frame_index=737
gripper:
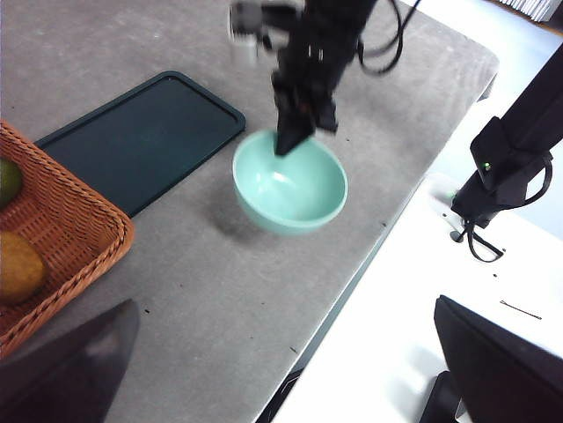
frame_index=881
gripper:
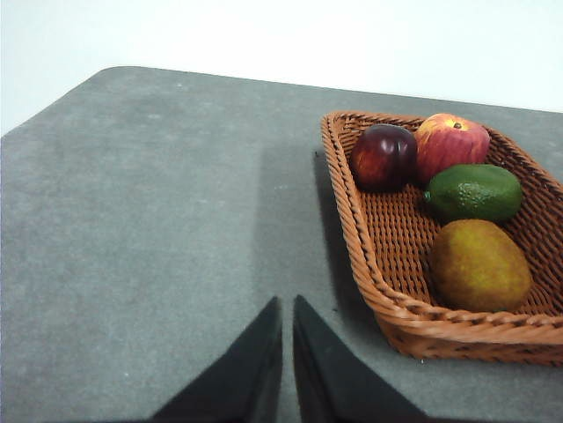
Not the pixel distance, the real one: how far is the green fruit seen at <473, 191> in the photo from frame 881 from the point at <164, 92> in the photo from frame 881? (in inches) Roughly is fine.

I'd say 18 inches.

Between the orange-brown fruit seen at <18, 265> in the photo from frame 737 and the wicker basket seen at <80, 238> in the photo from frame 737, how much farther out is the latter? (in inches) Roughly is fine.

The wicker basket seen at <80, 238> in the photo from frame 737 sits 3 inches further back.

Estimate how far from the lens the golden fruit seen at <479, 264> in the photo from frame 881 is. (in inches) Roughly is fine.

It's roughly 10 inches from the lens.

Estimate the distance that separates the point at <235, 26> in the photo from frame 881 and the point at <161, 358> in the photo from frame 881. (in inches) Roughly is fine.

I get 22 inches.

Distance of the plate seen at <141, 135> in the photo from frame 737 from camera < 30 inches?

yes

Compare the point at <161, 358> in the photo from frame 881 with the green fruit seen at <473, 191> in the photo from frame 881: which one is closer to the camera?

It's the point at <161, 358> in the photo from frame 881.

